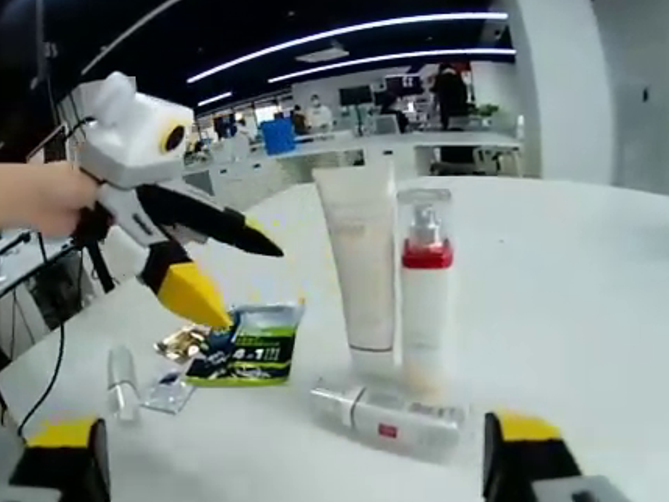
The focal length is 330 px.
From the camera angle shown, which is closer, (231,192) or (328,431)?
(328,431)

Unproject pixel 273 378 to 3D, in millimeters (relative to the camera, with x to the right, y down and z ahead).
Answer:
(-58, 124, 297)

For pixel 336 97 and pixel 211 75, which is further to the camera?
pixel 336 97

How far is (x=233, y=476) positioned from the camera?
19.6cm

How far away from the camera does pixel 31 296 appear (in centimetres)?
120.0

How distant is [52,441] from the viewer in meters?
0.06

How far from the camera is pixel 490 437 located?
0.277ft

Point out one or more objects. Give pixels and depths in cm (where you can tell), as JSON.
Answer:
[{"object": "small vial", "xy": [122, 381], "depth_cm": 26.5}, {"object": "pump bottle", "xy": [426, 292], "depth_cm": 22.3}, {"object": "green sachet", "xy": [247, 345], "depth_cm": 34.9}, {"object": "table", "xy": [608, 370]}, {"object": "white tube", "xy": [362, 267], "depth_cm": 24.8}, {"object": "clear bottle", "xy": [392, 418]}]

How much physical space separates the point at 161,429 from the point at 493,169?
4008 mm

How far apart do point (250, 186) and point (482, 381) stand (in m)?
2.84

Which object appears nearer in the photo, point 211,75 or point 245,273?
point 245,273

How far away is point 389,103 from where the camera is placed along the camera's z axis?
4.74 meters

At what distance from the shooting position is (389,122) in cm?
339.9

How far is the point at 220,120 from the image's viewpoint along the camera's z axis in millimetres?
5227

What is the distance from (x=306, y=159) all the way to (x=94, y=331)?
294.8 centimetres

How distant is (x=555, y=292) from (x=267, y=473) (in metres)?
0.39

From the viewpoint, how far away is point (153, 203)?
231 mm

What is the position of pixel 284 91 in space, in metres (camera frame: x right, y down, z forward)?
(-0.845, -2.980, 5.506)
